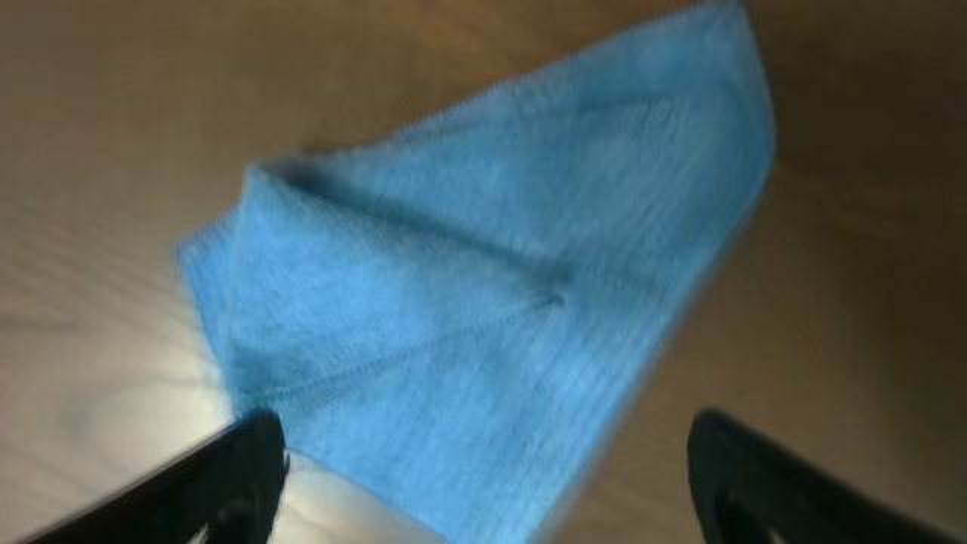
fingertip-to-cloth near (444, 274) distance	139 mm.
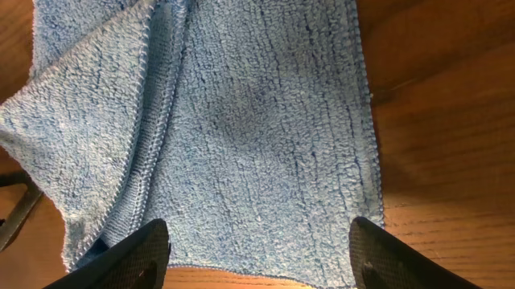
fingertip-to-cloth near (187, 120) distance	64 mm.
